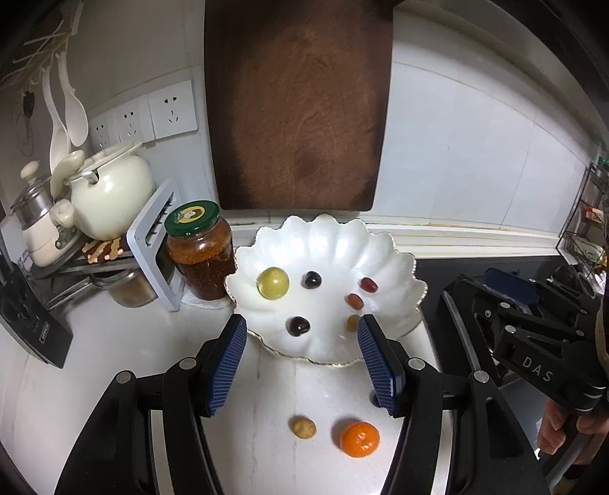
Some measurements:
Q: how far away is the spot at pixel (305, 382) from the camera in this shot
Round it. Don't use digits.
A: eleven inches
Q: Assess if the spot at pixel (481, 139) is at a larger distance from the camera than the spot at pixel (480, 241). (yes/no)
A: no
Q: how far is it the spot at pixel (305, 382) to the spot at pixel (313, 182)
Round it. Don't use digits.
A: twelve inches
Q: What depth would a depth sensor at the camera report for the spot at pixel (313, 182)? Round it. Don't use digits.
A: fourteen inches
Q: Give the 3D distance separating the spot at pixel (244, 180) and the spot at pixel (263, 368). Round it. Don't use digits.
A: eleven inches
